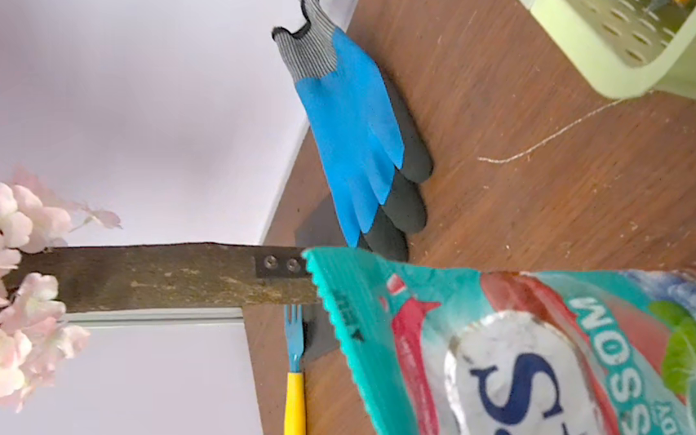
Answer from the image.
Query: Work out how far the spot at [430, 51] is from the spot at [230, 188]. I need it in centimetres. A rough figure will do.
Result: ~39 centimetres
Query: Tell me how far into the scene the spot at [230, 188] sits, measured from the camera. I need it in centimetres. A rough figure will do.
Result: ~75 centimetres
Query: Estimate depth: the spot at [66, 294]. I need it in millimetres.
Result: ~453 millimetres
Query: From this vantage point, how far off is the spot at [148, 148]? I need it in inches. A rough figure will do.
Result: ~26 inches
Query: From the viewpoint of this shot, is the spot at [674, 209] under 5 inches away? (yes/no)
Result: no
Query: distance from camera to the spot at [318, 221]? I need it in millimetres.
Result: ~595 millimetres
